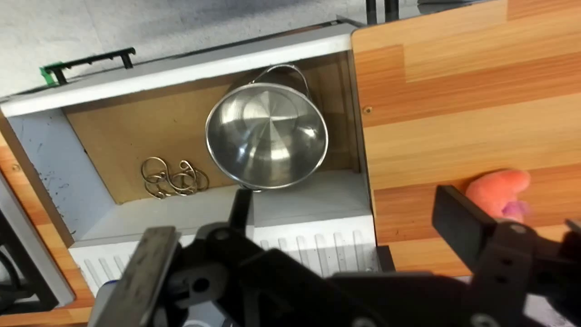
the spot at pixel 465,111 distance to camera: 259mm.
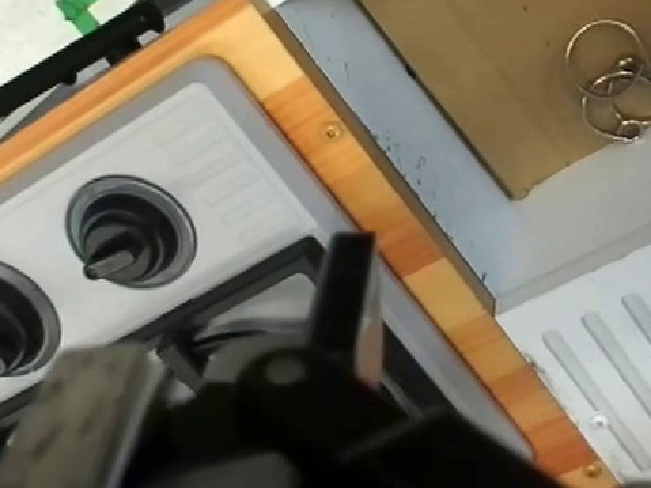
the spot at pixel 495,79 distance to camera: 434mm.
